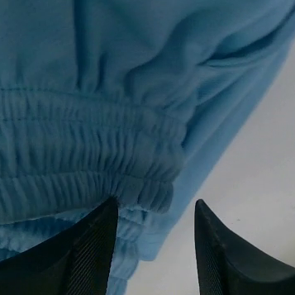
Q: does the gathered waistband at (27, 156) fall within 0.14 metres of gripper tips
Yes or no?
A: Yes
